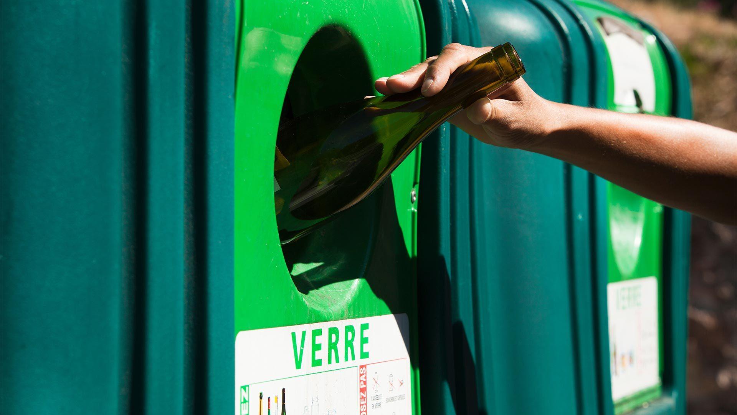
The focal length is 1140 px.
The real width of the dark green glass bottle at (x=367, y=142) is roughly 73 mm.
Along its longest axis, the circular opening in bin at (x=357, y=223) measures 260 mm.
